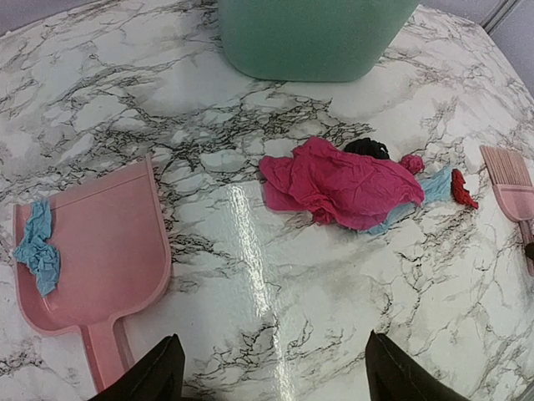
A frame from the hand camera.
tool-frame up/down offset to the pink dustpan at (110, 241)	down by 2.4 cm
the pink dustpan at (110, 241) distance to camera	20.3 cm
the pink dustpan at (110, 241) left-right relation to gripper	left
